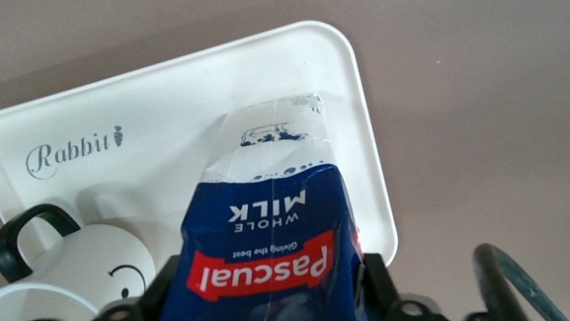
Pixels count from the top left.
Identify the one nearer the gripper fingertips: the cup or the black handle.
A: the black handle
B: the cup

B: the cup

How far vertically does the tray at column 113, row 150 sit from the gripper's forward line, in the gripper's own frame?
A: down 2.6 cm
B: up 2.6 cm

B: up 2.6 cm

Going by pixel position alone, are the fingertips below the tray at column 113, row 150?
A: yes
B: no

A: yes

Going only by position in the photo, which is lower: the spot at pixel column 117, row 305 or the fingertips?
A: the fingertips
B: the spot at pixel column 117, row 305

B: the spot at pixel column 117, row 305

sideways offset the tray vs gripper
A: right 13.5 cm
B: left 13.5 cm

B: left 13.5 cm

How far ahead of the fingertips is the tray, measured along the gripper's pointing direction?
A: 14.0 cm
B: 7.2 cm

A: 14.0 cm

